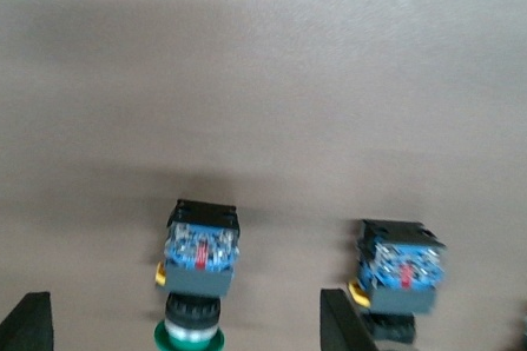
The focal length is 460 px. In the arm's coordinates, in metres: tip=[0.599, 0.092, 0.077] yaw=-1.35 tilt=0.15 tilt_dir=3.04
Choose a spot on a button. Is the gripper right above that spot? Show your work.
Button: at (195, 290)
Where the gripper would land: (196, 236)
Gap right in the picture ≈ -0.001 m
Gap up in the picture ≈ -0.028 m
Picture right, in the arm's axes = (cos(yaw), sin(yaw)) = (cos(-1.35), sin(-1.35)) = (0.219, -0.976)
Picture up, in the arm's axes = (-sin(yaw), cos(yaw)) = (0.976, 0.219)
Move = gap right × picture right + gap up × picture up = -0.001 × (0.219, -0.976) + (-0.028) × (0.976, 0.219) = (-0.028, -0.005) m
Goal = tip + move = (0.599, 0.092) + (-0.028, -0.005) = (0.571, 0.087) m
Length of the move = √((-0.028)² + (-0.005)²) = 0.028 m
Lined up (within 0.02 m)? 0.028 ≥ 0.02, so no
